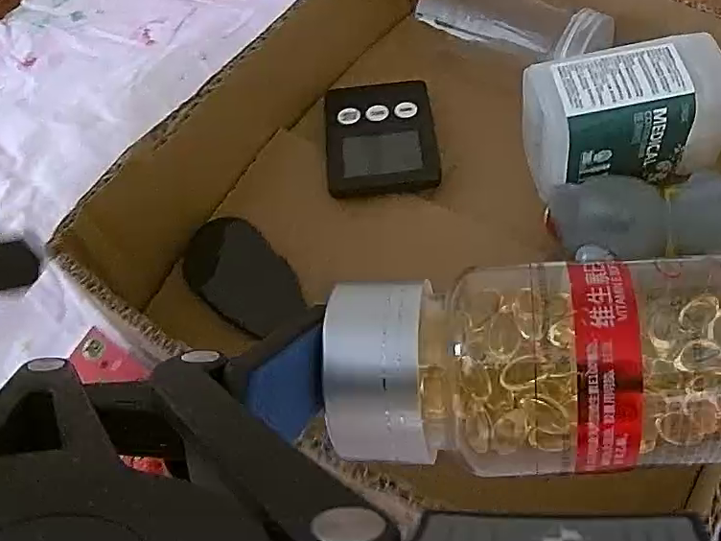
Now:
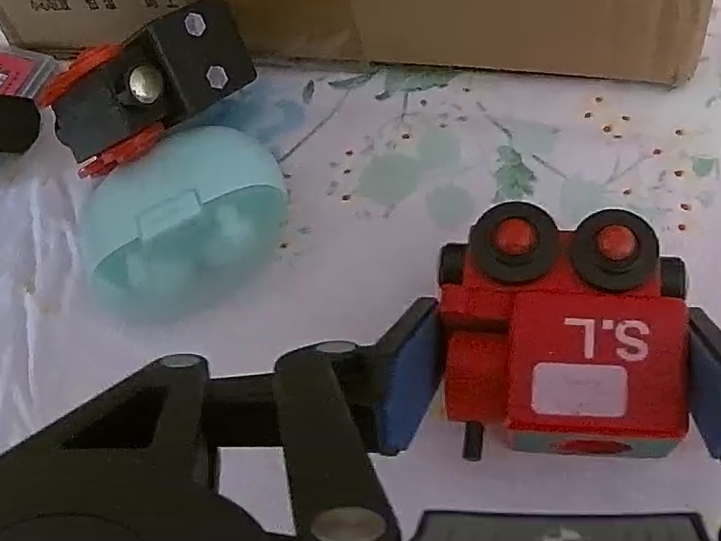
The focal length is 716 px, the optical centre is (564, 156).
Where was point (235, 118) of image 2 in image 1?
hidden
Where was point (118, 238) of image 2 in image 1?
out of view
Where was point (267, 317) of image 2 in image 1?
out of view
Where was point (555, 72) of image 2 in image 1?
out of view
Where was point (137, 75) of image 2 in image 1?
hidden
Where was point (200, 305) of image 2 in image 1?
out of view
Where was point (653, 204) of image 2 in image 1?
out of view
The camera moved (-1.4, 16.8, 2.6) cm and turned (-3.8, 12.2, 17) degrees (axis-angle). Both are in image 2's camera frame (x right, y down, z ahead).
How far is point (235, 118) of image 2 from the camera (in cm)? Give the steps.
In image 1: hidden, so can't triangulate
Depth by eye ≈ 20.0 cm
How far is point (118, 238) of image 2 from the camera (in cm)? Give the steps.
In image 1: out of view, so can't triangulate
Depth by eye ≈ 15.1 cm
